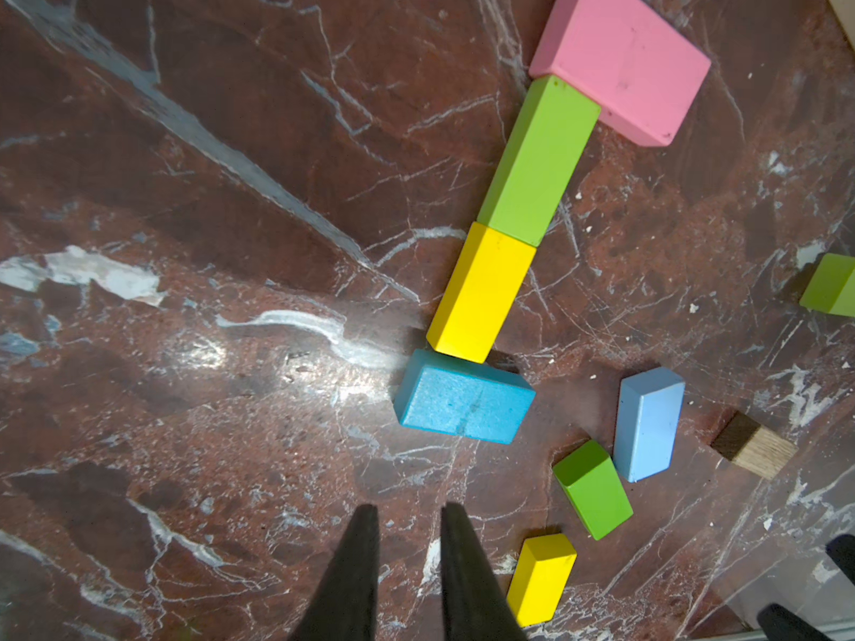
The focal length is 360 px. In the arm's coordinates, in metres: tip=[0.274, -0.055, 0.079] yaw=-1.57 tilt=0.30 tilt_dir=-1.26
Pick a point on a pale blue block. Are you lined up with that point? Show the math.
Pale blue block: at (457, 397)
Spot straight below the gripper: (365, 380)
Offset right in the image ≈ 0.037 m
Offset up in the image ≈ -0.005 m
Image right, in the arm's axes = (cos(yaw), sin(yaw)) = (cos(-1.57), sin(-1.57)) = (0.001, -1.000)
Image up, in the arm's axes = (-sin(yaw), cos(yaw)) = (1.000, 0.001)
Move = offset right × image right + offset up × image up = 0.037 × (0.001, -1.000) + (-0.005) × (1.000, 0.001) = (-0.005, -0.037) m
Target = tip + move = (0.274, -0.055) + (-0.005, -0.037) = (0.269, -0.092) m
Distance to move = √((-0.005)² + (-0.037)²) = 0.037 m
Lined up (within 0.02 m)? 0.037 ≥ 0.02, so no
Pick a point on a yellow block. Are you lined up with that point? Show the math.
Yellow block: at (492, 265)
Spot straight below the gripper: (365, 380)
Offset right in the image ≈ 0.049 m
Offset up in the image ≈ 0.048 m
Image right, in the arm's axes = (cos(yaw), sin(yaw)) = (cos(-1.57), sin(-1.57)) = (0.001, -1.000)
Image up, in the arm's axes = (-sin(yaw), cos(yaw)) = (1.000, 0.001)
Move = offset right × image right + offset up × image up = 0.049 × (0.001, -1.000) + 0.048 × (1.000, 0.001) = (0.048, -0.049) m
Target = tip + move = (0.274, -0.055) + (0.048, -0.049) = (0.322, -0.104) m
Distance to move = √(0.048² + (-0.049)²) = 0.069 m
Lined up (within 0.02 m)? 0.069 ≥ 0.02, so no
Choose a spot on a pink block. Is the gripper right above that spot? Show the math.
Pink block: at (610, 47)
Spot straight below the gripper: (365, 380)
Offset right in the image ≈ 0.085 m
Offset up in the image ≈ 0.117 m
Image right, in the arm's axes = (cos(yaw), sin(yaw)) = (cos(-1.57), sin(-1.57)) = (0.001, -1.000)
Image up, in the arm's axes = (-sin(yaw), cos(yaw)) = (1.000, 0.001)
Move = offset right × image right + offset up × image up = 0.085 × (0.001, -1.000) + 0.117 × (1.000, 0.001) = (0.117, -0.085) m
Target = tip + move = (0.274, -0.055) + (0.117, -0.085) = (0.391, -0.140) m
Distance to move = √(0.117² + (-0.085)²) = 0.145 m
Lined up (within 0.02 m)? 0.145 ≥ 0.02, so no
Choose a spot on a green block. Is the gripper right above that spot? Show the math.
Green block: at (557, 118)
Spot straight below the gripper: (365, 380)
Offset right in the image ≈ 0.069 m
Offset up in the image ≈ 0.096 m
Image right, in the arm's axes = (cos(yaw), sin(yaw)) = (cos(-1.57), sin(-1.57)) = (0.001, -1.000)
Image up, in the arm's axes = (-sin(yaw), cos(yaw)) = (1.000, 0.001)
Move = offset right × image right + offset up × image up = 0.069 × (0.001, -1.000) + 0.096 × (1.000, 0.001) = (0.096, -0.069) m
Target = tip + move = (0.274, -0.055) + (0.096, -0.069) = (0.370, -0.124) m
Distance to move = √(0.096² + (-0.069)²) = 0.118 m
Lined up (within 0.02 m)? 0.118 ≥ 0.02, so no
